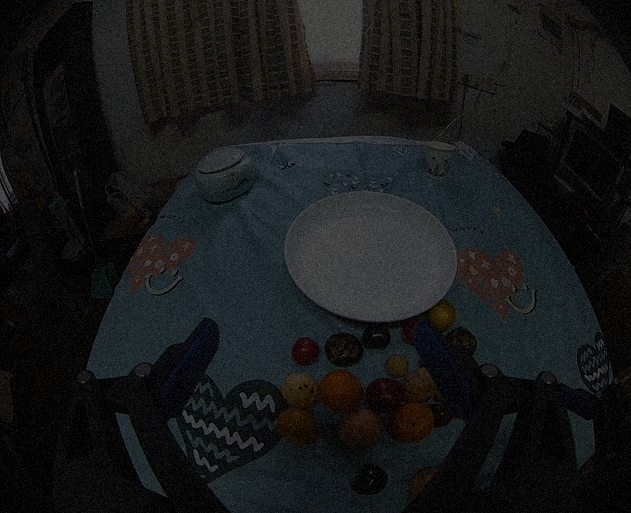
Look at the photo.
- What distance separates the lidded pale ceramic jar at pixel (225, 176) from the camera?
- ~44.4 centimetres.
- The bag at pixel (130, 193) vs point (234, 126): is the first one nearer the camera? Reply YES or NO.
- YES.
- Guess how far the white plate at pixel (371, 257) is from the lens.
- ~35.5 centimetres.
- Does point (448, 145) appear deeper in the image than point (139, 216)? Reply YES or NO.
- NO.
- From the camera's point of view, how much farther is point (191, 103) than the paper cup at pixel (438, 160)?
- ~40.4 centimetres.
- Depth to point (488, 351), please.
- ~23.8 centimetres.
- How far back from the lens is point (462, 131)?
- ~99.4 centimetres.
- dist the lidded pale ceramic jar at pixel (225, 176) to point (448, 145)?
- ~50.8 centimetres.
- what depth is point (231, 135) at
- ~108.1 centimetres.
